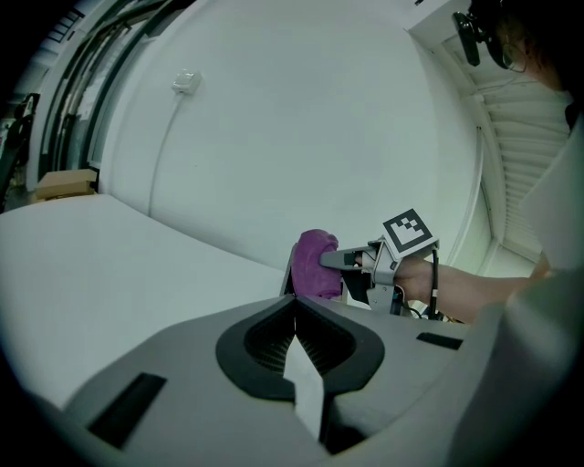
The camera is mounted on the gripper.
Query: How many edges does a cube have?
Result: Twelve edges
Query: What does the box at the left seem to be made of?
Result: Brown cardboard
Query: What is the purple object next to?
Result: The purple object is next to a hand-held gripper device with a black-and-white marker on it.
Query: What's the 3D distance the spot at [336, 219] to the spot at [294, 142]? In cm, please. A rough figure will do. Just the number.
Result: 32
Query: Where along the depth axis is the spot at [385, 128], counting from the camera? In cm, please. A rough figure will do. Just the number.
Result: 44
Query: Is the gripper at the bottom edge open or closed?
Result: It's hard to tell from this view
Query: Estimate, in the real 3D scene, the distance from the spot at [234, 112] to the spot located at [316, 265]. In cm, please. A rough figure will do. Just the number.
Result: 53
